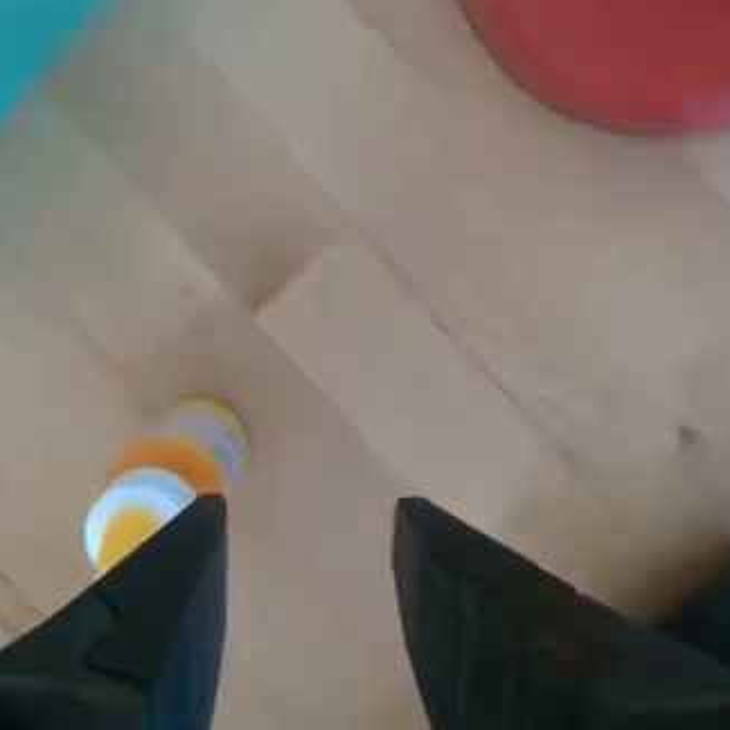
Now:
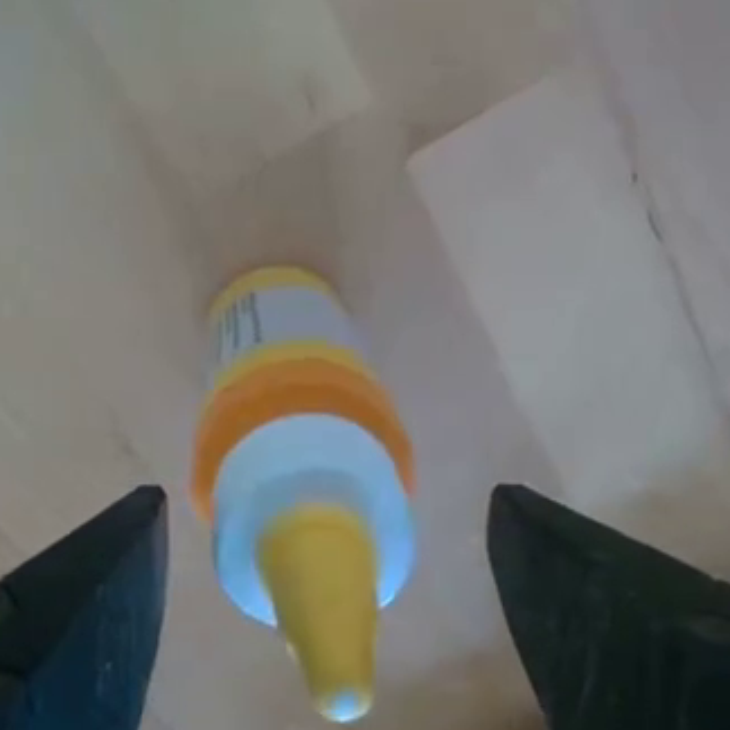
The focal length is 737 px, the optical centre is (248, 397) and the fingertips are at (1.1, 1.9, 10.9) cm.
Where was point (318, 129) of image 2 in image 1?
[195, 309]
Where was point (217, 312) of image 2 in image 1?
[157, 436]
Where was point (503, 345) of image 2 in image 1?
[364, 428]
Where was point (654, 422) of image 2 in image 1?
[498, 462]
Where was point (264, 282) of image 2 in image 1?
[175, 412]
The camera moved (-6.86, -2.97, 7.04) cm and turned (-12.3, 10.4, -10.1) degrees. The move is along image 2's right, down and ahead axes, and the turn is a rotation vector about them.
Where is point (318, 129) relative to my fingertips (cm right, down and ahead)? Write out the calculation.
Same point in image 1: (195, 309)
Lens distortion: small
Without the rotation = (195, 309) rotated by (12.3, -10.4, 10.1) degrees = (83, 116)
Parallax in x = 83 - 318 = -235 px
Pixels from centre = 83 - 248 = -165 px
Depth = (focal length * move right - pixels from centre * move ahead) / parallax = (737 * (-6.86) - (-165) * 7.04) / (-235) = (-5055.82 - (-1161.6)) / (-235) = -3894.22 / (-235) = 16.6 cm
Right of the camera = (x - centre x) * depth / focal length = (318 - 248) * 16.6 / 737 = 1.6 cm
Down from the camera = (y - centre y) * depth / focal length = (129 - 397) * 16.6 / 737 = -6.0 cm
From the fingertips = (right, down, depth) - fingertips = (1.6, -6.0, 16.6) - (1.1, 1.9, 10.9) = (0.5, -7.9, 5.7) cm
Between the fingers? no
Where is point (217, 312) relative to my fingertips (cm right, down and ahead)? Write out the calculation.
Same point in image 1: (157, 436)
Lens distortion: small
Without the rotation = (157, 436) rotated by (12.3, -10.4, 10.1) degrees = (23, 245)
Parallax in x = 23 - 217 = -194 px
Pixels from centre = 23 - 248 = -225 px
Depth = (focal length * move right - pixels from centre * move ahead) / parallax = (737 * (-6.86) - (-225) * 7.04) / (-194) = (-5055.82 - (-1584)) / (-194) = -3471.82 / (-194) = 17.9 cm
Right of the camera = (x - centre x) * depth / focal length = (217 - 248) * 17.9 / 737 = -0.8 cm
Down from the camera = (y - centre y) * depth / focal length = (312 - 397) * 17.9 / 737 = -2.1 cm
From the fingertips = (right, down, depth) - fingertips = (-0.8, -2.1, 17.9) - (1.1, 1.9, 10.9) = (-1.9, -4.0, 7.0) cm
Between the fingers? no
